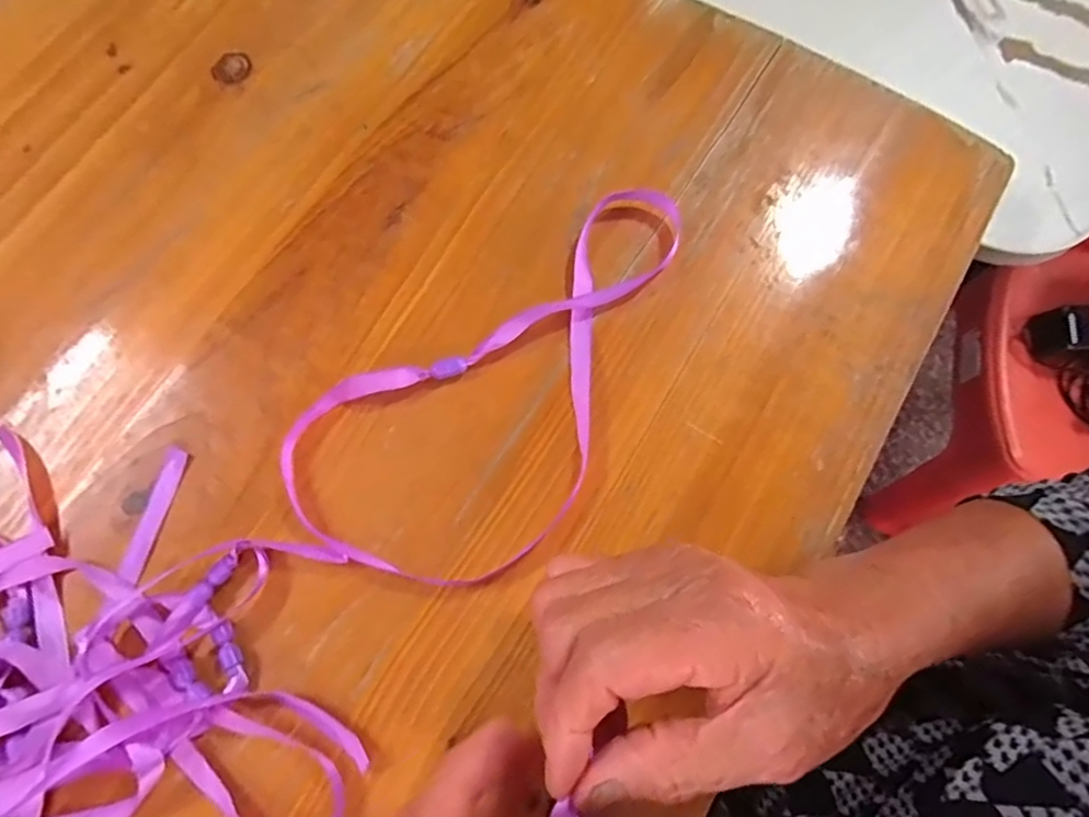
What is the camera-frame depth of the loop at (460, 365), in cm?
28.6
